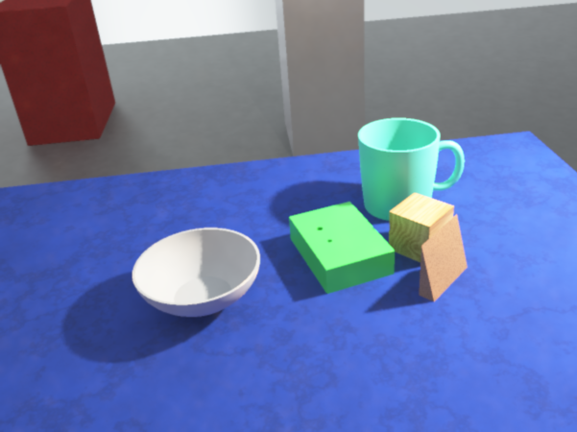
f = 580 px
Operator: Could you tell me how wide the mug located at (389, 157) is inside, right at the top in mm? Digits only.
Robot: 91
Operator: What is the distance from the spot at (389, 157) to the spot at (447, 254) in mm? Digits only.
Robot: 135
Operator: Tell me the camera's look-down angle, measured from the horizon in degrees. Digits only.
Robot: 32
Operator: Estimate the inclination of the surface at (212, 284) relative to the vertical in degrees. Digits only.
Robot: 90
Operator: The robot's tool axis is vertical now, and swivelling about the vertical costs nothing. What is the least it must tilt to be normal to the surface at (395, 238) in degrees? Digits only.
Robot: 90
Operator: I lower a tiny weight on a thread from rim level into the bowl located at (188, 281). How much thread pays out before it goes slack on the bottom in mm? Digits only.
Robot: 41
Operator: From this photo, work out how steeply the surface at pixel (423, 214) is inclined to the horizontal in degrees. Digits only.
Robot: 0
